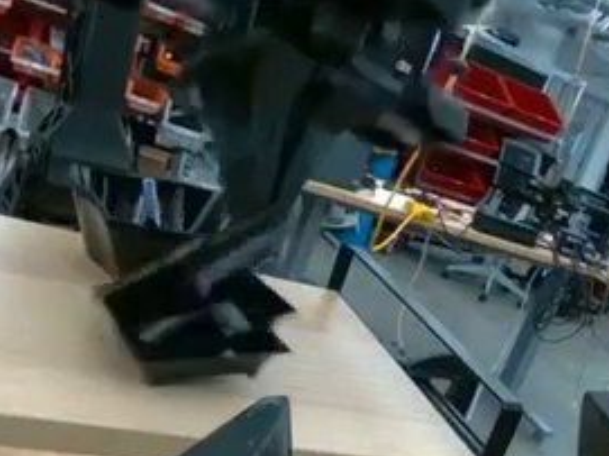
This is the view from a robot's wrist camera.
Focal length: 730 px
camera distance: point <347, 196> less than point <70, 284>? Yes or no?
no
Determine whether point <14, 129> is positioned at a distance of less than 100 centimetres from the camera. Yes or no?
no
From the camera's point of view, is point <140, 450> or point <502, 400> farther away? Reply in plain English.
Of the two, point <502, 400> and point <140, 450>, the farther is point <502, 400>.
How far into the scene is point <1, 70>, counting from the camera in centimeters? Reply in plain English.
The distance between the lens and point <1, 70> is 215 centimetres.
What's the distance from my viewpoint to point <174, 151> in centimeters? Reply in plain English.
From where the picture was taken, point <174, 151> is about 218 centimetres away.
